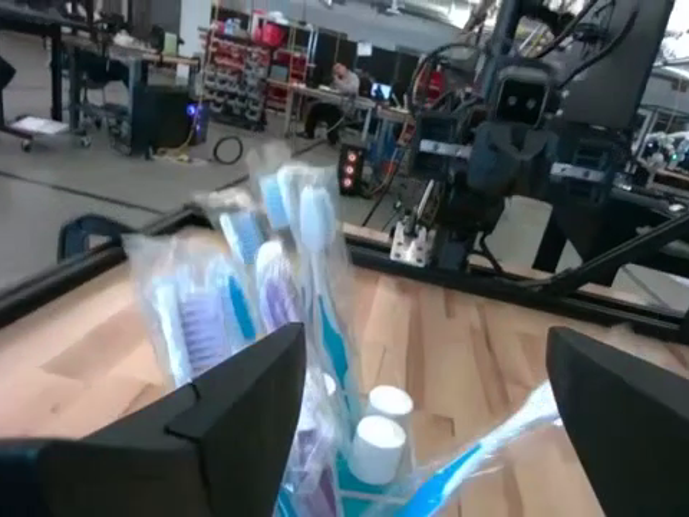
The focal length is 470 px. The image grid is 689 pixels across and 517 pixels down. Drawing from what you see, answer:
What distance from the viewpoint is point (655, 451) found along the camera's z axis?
6.6cm

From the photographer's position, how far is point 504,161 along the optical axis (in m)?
0.420

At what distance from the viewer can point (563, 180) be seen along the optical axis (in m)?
0.446

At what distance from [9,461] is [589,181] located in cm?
49.1

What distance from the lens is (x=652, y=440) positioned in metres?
0.067

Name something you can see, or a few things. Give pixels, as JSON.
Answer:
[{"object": "station", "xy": [425, 418]}]

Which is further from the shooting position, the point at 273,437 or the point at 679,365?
the point at 679,365

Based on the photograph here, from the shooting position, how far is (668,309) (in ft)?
2.153

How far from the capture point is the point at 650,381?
7.1 cm

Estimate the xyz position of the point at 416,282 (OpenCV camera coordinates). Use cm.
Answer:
(10.6, 3.4, 66.6)

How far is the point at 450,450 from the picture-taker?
0.372 meters

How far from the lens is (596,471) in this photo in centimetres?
8.2

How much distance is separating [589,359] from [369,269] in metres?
0.594

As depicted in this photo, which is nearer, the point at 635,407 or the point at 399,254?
the point at 635,407

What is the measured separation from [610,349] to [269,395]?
0.065 m

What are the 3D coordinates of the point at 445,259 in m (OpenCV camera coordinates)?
(0.142, 0.001, 0.638)

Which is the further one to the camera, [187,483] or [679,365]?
[679,365]

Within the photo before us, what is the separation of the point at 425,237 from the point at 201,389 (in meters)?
0.583
